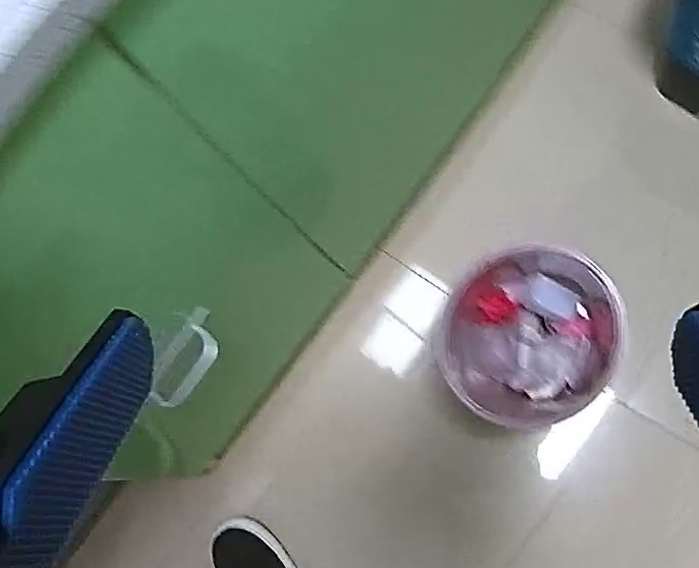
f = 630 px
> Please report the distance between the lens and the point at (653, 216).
~92.7 cm
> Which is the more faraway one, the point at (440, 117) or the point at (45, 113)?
the point at (440, 117)
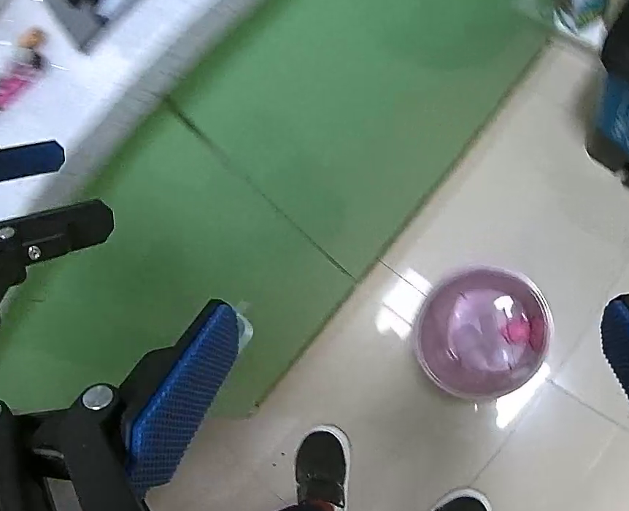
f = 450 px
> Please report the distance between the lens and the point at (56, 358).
~44.2 cm
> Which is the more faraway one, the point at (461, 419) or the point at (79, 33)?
the point at (461, 419)
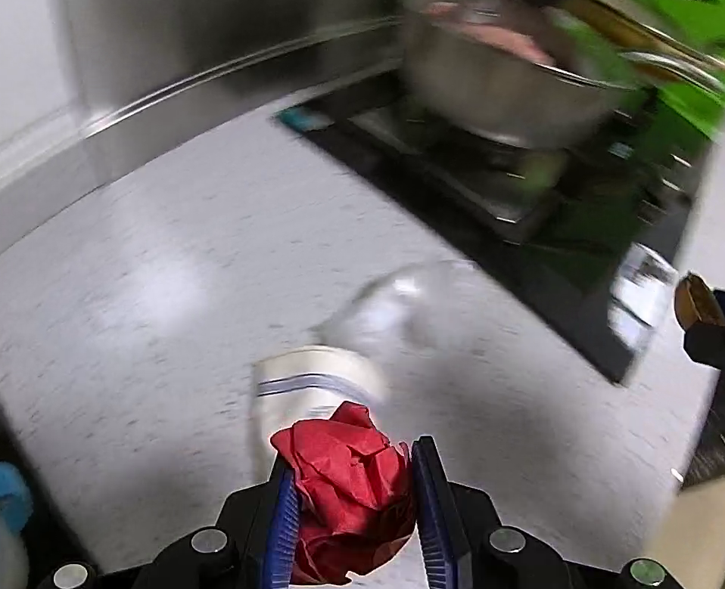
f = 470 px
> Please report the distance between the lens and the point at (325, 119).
~45.5 cm
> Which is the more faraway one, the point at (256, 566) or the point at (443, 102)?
the point at (443, 102)
